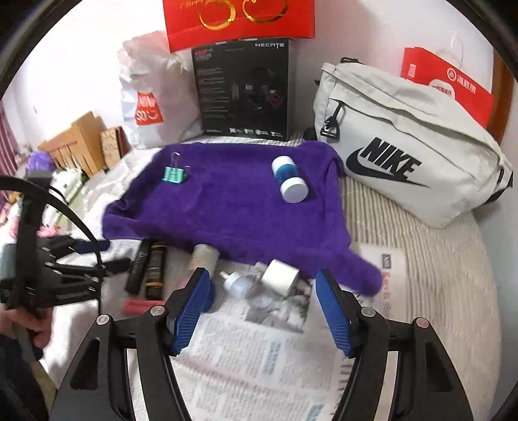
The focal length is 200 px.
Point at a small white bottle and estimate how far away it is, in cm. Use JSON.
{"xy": [236, 285], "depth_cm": 18.8}
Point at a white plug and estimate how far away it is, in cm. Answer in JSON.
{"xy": [280, 277], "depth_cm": 18.7}
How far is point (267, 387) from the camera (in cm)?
13.3
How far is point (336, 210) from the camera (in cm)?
23.1
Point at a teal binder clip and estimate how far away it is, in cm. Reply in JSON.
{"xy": [175, 175], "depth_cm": 32.3}
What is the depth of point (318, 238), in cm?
24.0
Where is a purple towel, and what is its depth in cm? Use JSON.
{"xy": [233, 214], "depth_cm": 27.3}
